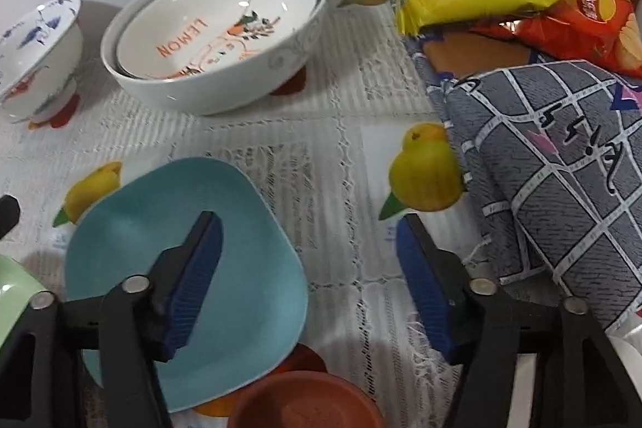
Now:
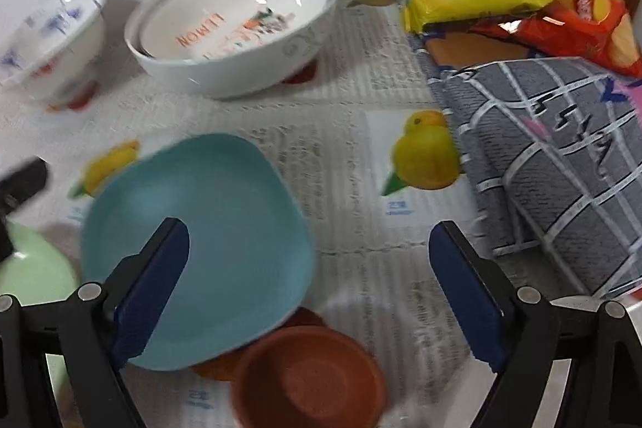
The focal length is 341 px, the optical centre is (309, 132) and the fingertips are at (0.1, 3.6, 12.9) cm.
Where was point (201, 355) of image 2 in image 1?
[196, 397]
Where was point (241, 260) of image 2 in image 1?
[231, 294]
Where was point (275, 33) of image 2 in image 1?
[261, 39]
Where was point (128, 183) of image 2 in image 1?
[110, 212]
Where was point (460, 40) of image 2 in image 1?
[460, 42]
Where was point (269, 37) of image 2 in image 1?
[254, 44]
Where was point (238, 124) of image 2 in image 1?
[223, 144]
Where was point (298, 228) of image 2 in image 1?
[289, 258]
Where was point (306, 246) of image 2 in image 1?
[299, 278]
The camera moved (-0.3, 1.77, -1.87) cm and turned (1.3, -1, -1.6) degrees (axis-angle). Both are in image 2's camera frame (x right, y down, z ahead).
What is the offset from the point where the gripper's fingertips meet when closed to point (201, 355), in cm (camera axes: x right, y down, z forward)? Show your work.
Match in image 1: (196, 397)
Lens distortion: too large to triangulate
Depth by eye ≈ 13.7 cm
Right of the camera ≈ -5.4 cm
Down from the camera ≈ 11.1 cm
Offset = (right, down, depth) - fingertips = (-5.4, 11.1, 13.7) - (0.1, 3.6, 12.9) = (-5.5, 7.5, 0.8) cm
Would closing now pinch that exact spot? no
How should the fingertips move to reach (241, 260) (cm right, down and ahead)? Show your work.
Match in image 1: (231, 294)
Lens distortion: too large to triangulate
Depth by eye ≈ 18.9 cm
Right of the camera ≈ -4.1 cm
Down from the camera ≈ 7.6 cm
Offset = (right, down, depth) - fingertips = (-4.1, 7.6, 18.9) - (0.1, 3.6, 12.9) = (-4.2, 4.0, 6.0) cm
Would closing now pinch that exact spot? no
